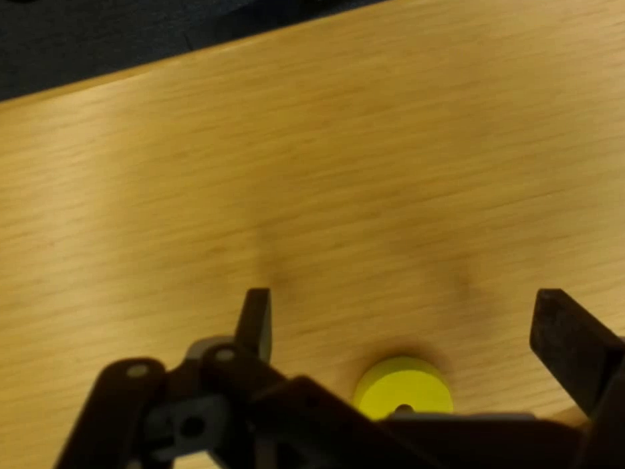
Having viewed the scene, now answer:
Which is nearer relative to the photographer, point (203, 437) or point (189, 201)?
point (203, 437)

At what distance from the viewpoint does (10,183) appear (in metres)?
0.160

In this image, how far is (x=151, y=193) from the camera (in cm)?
16.4

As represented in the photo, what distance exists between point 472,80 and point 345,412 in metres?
0.120

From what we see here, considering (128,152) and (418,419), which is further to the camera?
(128,152)

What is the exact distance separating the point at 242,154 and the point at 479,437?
0.111m

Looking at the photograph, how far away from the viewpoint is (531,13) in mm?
157

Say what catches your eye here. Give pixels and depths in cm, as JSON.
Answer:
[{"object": "yellow disc", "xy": [404, 385], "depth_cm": 17.6}, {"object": "worktop", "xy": [350, 162], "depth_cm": 16.6}]

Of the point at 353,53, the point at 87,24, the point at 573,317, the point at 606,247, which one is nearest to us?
the point at 573,317

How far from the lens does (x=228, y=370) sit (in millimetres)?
109

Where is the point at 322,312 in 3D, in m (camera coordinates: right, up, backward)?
(0.004, -0.028, -0.178)

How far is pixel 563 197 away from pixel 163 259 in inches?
5.58

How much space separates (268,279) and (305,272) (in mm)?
14

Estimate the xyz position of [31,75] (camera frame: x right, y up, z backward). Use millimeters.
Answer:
(-597, 339, -1046)

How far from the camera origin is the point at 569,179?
0.563 ft

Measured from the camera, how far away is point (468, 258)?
17.7cm

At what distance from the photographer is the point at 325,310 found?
178 millimetres

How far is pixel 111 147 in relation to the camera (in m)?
0.160
